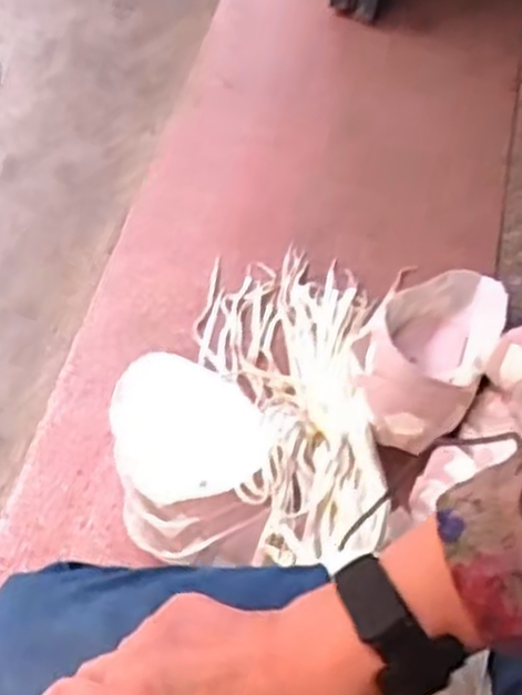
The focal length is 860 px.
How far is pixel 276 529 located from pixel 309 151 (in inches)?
27.62

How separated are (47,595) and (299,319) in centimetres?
68.5

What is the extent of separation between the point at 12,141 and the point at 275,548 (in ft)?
2.751

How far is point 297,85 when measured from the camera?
1.386 meters

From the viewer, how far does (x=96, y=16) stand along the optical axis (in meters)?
1.509

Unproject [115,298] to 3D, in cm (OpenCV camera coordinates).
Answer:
(-19.1, -6.3, 111.2)

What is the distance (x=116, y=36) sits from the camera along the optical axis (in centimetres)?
145.3

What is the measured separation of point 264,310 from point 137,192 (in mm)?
295

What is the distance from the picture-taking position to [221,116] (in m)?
1.357

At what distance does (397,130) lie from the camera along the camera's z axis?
136.0 cm

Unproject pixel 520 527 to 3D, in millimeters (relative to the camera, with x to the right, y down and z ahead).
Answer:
(98, 69, 335)

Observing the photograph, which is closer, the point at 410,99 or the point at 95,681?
the point at 95,681

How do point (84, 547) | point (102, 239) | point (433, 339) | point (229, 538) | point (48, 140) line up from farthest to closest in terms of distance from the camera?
point (48, 140)
point (102, 239)
point (433, 339)
point (84, 547)
point (229, 538)

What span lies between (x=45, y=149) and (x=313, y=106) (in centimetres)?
42.1

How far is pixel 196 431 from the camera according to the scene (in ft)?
3.004

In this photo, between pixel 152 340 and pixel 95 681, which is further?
pixel 152 340

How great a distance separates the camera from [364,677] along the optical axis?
0.340m

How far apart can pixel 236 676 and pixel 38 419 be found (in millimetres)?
727

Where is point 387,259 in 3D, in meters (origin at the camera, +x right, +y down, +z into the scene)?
(0.175, -0.122, 1.220)

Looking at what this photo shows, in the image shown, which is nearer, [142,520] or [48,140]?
[142,520]

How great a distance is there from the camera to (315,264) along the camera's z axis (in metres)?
1.189

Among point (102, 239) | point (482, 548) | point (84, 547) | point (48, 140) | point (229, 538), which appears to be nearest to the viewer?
point (482, 548)

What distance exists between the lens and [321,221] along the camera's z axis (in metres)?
1.233
